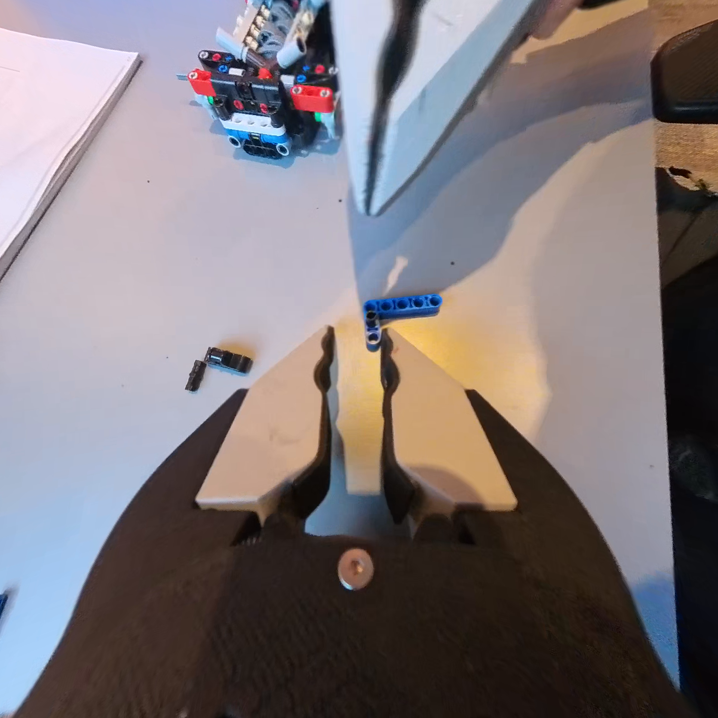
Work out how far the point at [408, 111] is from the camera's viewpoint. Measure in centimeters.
7.9 centimetres.
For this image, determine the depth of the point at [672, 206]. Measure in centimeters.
25.0 centimetres.
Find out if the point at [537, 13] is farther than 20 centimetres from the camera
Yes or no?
No.
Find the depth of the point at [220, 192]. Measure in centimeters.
18.5 centimetres.
